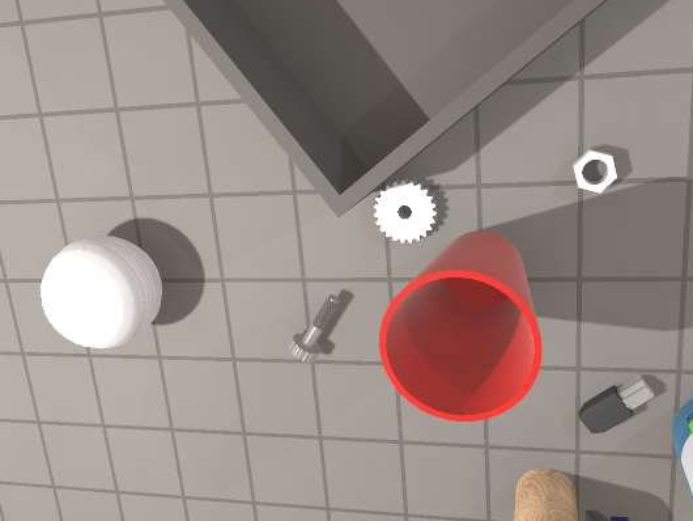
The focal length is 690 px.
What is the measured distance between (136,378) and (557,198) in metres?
0.30

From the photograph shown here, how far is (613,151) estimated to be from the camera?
0.35 metres

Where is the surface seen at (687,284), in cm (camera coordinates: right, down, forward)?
(18.0, 1.3, 35.6)

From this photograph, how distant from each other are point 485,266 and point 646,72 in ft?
0.46

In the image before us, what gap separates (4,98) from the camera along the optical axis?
0.44 m

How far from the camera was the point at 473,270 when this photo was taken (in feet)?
0.90

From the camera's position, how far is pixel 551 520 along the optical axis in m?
0.36

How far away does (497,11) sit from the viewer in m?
0.34

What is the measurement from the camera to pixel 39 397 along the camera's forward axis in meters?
0.49

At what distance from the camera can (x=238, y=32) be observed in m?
0.35

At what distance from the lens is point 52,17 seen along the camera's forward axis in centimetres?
41.3

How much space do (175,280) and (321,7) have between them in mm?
188

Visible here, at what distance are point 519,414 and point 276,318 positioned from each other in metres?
0.16

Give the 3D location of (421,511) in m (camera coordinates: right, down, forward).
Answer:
(0.049, 0.161, 0.437)
